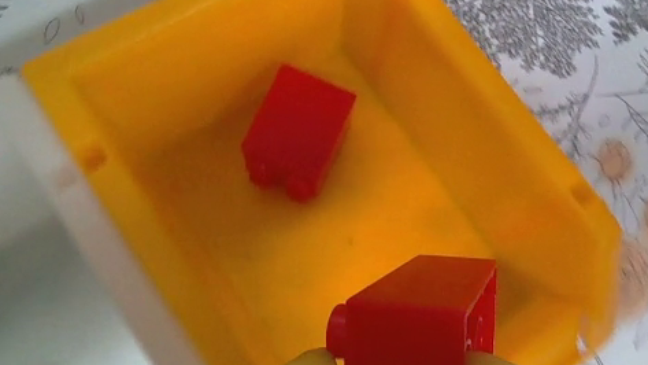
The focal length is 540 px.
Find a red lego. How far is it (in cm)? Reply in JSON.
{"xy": [293, 137], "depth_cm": 20.2}
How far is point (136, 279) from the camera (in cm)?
14.0
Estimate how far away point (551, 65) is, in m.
0.27
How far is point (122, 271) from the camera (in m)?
0.14
